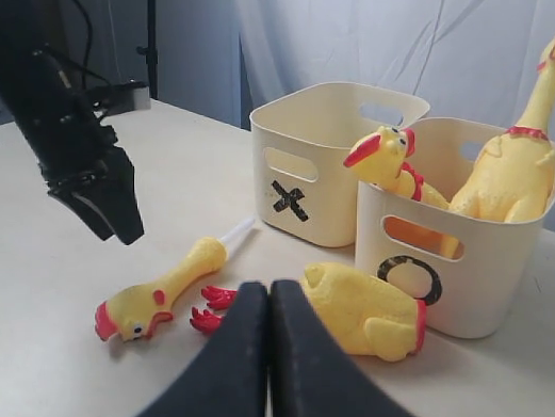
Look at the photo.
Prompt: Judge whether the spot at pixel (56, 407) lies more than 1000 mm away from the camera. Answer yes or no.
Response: No.

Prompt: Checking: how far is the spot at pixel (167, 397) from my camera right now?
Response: Approx. 74 mm.

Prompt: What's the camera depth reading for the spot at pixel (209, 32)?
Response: Approx. 1377 mm.

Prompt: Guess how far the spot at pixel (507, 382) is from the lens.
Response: Approx. 498 mm.

